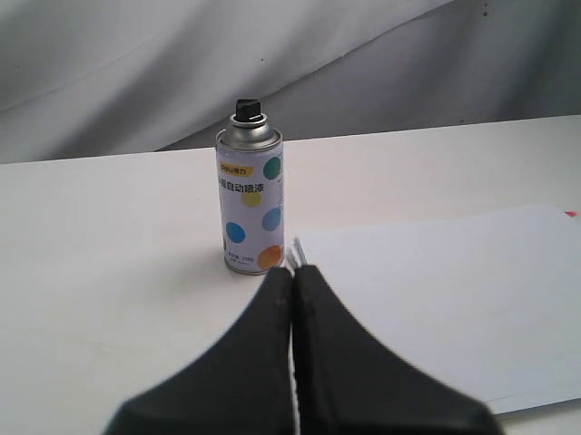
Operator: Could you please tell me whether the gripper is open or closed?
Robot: It looks closed.
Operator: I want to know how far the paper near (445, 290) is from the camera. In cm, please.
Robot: 39.9 cm
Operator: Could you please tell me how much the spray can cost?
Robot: The photo can't tell me that.
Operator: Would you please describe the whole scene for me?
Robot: A spray can with a black nozzle and colourful dots on its side stands upright on a pale table. A flat white sheet lies to its right, and a grey surface fills the background. The dark gripper reaches in from the bottom of the view.
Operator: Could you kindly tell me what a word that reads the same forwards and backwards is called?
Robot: It is called a palindrome.
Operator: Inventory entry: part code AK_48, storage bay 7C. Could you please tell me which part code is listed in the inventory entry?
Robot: The part code listed is AK_48.
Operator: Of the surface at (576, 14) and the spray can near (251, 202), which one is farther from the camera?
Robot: the surface at (576, 14)
